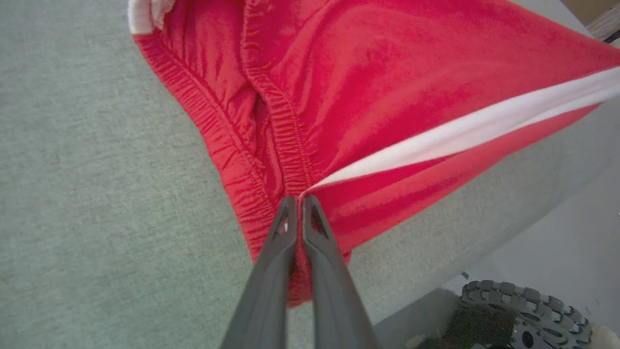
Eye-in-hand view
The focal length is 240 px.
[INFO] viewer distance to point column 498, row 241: 20.0cm
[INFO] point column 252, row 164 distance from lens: 12.7cm
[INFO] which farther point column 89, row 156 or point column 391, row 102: point column 391, row 102
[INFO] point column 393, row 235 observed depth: 16.6cm
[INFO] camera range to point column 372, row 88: 16.2cm
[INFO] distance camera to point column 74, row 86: 12.4cm
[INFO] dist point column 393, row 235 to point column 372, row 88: 10.2cm
